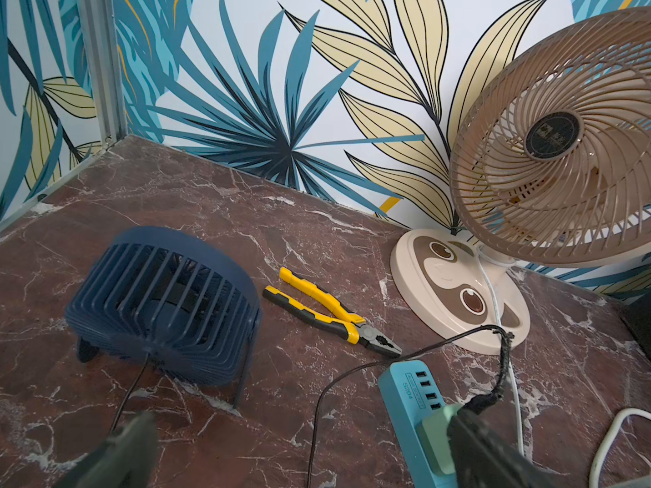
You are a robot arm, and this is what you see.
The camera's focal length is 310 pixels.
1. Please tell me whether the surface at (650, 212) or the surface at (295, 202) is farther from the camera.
The surface at (295, 202).
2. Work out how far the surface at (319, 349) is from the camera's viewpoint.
About 351 mm.
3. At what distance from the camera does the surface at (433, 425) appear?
About 268 mm.
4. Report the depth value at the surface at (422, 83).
About 475 mm.
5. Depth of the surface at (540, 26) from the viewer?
About 430 mm.
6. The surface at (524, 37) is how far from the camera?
About 437 mm.
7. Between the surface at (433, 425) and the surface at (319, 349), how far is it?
About 134 mm.
